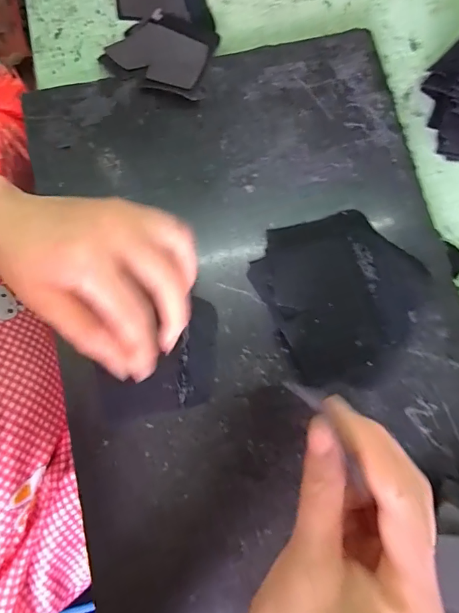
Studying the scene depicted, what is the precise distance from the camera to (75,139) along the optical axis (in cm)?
29.1

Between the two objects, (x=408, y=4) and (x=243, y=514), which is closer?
(x=243, y=514)

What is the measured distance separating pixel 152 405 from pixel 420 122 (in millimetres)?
324

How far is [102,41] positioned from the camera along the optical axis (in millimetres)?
320

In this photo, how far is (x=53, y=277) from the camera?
0.692 feet

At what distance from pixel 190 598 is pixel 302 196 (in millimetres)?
282

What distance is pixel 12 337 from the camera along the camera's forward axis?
361 millimetres

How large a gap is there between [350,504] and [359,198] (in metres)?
0.201

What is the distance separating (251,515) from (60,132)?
12.12 inches

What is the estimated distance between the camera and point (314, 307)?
0.924 feet

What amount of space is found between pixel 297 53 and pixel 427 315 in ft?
0.761

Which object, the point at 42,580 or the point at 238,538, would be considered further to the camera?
the point at 42,580

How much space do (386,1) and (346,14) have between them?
0.132ft

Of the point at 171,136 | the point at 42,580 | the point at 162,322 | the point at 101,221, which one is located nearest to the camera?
the point at 101,221

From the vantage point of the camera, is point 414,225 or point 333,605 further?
point 414,225

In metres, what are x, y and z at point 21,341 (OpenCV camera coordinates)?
(-0.189, 0.028, 0.366)

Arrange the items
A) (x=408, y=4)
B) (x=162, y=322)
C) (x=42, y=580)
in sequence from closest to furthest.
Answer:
(x=162, y=322), (x=408, y=4), (x=42, y=580)

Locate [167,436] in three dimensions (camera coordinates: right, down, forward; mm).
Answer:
(-44, 85, 298)

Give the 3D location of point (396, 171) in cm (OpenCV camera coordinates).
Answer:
(13.1, -10.9, 31.4)

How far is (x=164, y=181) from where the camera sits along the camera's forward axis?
298mm

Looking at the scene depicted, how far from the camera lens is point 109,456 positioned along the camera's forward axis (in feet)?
0.960

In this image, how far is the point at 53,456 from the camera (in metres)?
0.385

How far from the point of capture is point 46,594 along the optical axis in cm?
39.2
